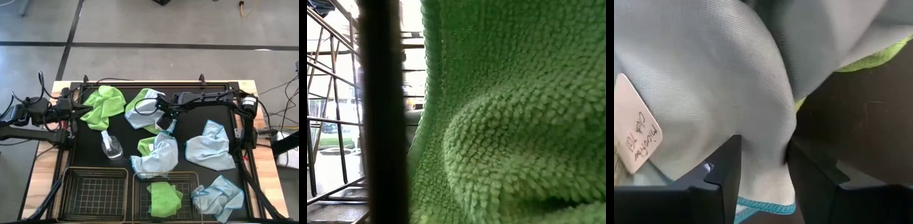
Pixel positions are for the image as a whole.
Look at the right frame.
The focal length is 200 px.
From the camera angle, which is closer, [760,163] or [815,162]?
[815,162]

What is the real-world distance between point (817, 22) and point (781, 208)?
9.3 centimetres

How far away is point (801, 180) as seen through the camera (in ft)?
0.287

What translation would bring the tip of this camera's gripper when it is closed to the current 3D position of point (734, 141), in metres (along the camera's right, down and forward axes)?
(-0.016, -0.005, -0.017)

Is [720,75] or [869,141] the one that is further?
[869,141]

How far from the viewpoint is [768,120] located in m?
0.094

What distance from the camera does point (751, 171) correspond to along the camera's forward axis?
108 mm

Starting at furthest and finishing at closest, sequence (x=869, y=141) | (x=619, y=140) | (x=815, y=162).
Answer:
(x=869, y=141)
(x=619, y=140)
(x=815, y=162)

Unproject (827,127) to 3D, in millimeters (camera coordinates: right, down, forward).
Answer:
(43, 10, 141)

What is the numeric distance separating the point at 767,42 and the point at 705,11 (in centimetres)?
2.7

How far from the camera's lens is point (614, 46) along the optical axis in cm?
9.2

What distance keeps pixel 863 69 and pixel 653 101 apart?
0.431 feet

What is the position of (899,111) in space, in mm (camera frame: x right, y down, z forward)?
(93, -1, 145)

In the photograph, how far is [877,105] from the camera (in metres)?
0.143

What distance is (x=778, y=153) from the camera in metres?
0.099

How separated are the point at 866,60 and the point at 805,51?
0.171 ft

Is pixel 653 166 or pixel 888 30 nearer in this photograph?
pixel 888 30

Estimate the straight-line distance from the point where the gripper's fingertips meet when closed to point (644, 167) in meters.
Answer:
0.075

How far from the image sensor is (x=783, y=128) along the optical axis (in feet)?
0.306

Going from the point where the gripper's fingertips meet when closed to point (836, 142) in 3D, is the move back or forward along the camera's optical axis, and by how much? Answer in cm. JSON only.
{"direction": "forward", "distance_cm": 3.3}

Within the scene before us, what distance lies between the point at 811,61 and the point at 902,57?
0.301ft

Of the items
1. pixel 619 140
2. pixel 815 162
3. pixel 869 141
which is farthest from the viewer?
pixel 869 141

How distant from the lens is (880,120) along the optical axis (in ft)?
0.474

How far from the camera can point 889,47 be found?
0.361 ft

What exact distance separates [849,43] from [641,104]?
0.326ft

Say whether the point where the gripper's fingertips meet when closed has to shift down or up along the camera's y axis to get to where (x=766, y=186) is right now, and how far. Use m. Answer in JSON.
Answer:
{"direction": "down", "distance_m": 0.022}

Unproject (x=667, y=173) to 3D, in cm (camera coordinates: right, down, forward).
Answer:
(-5.6, 3.5, 11.3)
